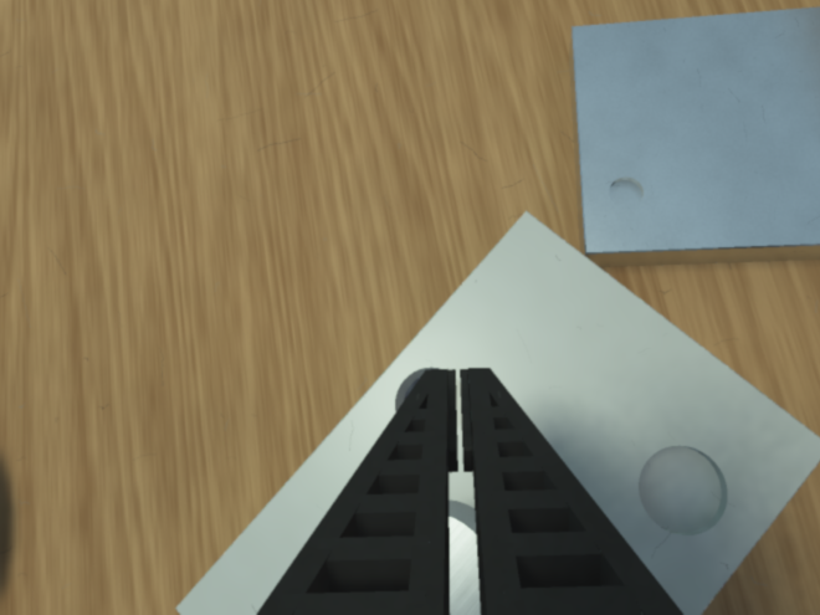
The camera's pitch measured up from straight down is 15°.
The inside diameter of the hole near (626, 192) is 13 millimeters.
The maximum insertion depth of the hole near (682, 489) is 7 millimeters.
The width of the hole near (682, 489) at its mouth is 26 millimeters.
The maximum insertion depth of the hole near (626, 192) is 3 millimeters.
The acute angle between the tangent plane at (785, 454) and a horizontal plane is 0°.
